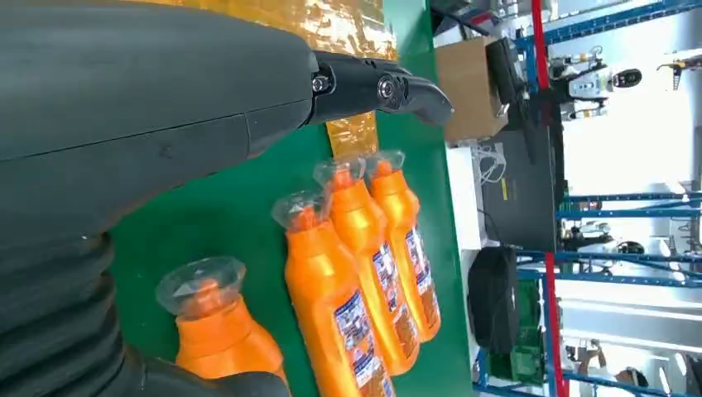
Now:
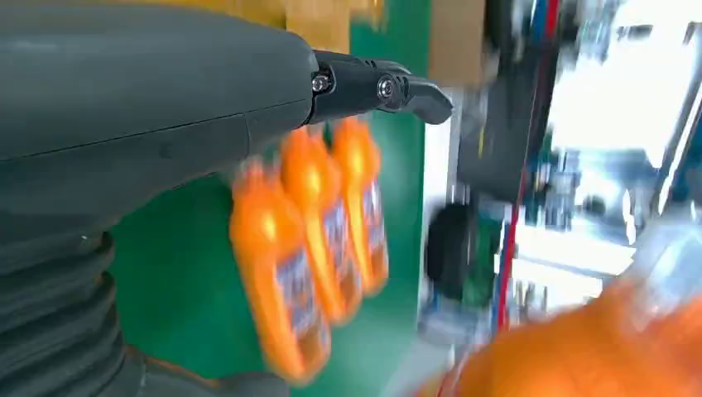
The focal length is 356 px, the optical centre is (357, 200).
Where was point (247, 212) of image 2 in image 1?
[302, 251]
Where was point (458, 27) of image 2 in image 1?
[465, 83]
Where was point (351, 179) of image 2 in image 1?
[393, 219]
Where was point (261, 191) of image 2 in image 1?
[312, 227]
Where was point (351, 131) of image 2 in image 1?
[386, 175]
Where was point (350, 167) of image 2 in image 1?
[391, 208]
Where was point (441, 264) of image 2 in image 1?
[487, 319]
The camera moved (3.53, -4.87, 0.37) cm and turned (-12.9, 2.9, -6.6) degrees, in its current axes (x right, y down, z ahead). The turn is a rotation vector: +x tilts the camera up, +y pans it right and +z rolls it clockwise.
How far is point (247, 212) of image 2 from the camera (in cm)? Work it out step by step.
Match in image 1: (302, 251)
Lens distortion: small
Without the rotation = (302, 251) rotated by (12.9, -2.9, 6.6) degrees = (283, 163)
Disparity in y = 163 − 212 = -49 px
Pixels from centre = 163 − 200 = -37 px
Depth = (focal length × move down − pixels from centre × move ahead) / disparity = (356 × (-4.87) − (-37) × 0.37) / (-49) = (-1733.72 − (-13.69)) / (-49) = -1720.03 / (-49) = 35.1 cm
